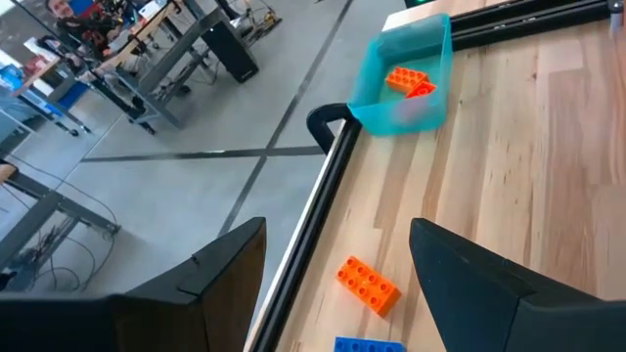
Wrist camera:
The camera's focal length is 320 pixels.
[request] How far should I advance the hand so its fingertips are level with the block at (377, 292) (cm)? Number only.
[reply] 15.9
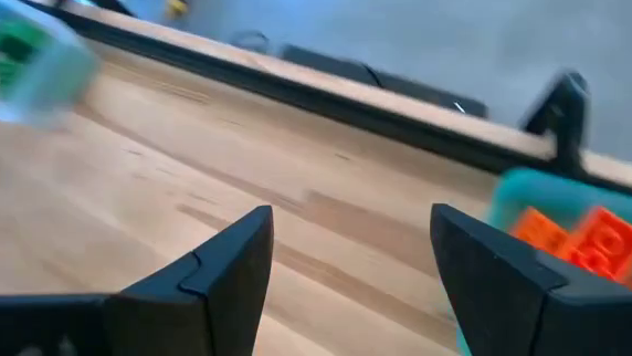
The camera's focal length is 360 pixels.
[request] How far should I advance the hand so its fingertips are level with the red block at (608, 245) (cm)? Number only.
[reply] 10.5
